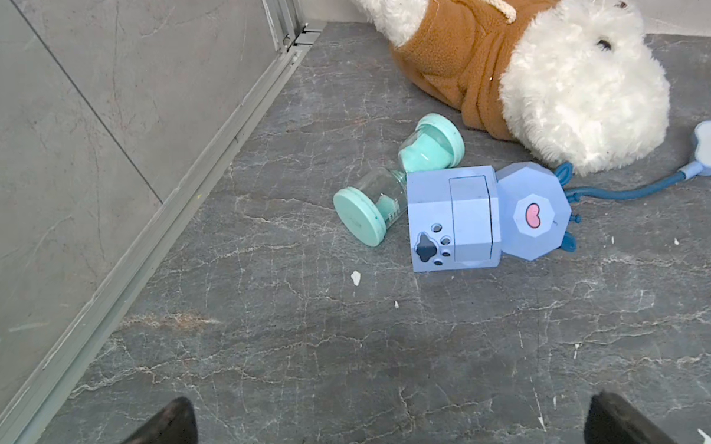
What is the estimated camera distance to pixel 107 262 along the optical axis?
1.211 feet

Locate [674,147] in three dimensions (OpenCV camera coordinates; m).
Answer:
(0.253, -0.056, 0.286)

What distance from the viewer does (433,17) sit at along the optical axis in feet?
0.864

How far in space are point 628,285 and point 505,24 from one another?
0.188 metres

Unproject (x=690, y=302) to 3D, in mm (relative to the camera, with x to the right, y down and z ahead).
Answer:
(200, 45, 218)

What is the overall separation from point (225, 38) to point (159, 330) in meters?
0.319

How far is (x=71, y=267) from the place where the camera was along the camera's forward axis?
342 mm

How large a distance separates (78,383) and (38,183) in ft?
0.460

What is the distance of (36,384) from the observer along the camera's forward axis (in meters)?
0.312

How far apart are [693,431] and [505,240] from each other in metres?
0.124

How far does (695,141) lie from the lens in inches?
10.51

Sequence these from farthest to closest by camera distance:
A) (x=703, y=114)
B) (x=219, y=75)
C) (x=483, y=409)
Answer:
(x=219, y=75) > (x=703, y=114) > (x=483, y=409)

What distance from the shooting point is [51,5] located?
29.6 cm

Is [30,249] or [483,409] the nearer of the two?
[483,409]

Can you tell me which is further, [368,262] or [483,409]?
[368,262]

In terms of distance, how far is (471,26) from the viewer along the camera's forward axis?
27.3 centimetres

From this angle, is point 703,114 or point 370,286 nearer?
point 370,286

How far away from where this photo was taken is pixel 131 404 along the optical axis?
0.822ft

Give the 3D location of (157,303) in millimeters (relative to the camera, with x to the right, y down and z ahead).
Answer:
(-133, 51, 289)

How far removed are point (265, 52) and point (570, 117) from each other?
1.365 ft

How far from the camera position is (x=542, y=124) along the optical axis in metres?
0.232

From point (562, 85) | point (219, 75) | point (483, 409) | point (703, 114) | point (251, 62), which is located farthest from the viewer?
point (251, 62)

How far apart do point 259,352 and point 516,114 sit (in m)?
0.221
